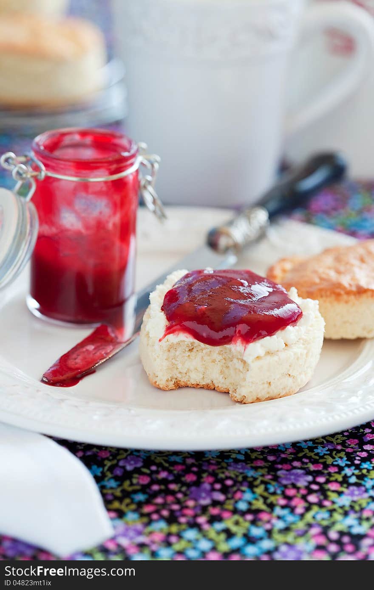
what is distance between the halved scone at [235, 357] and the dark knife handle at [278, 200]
15.5 centimetres.

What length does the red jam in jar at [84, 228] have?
7.4 centimetres.

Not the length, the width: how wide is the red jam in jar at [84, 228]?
3.6 centimetres.

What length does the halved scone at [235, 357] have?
6.2 centimetres.

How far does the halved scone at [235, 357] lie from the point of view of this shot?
40.0 centimetres.

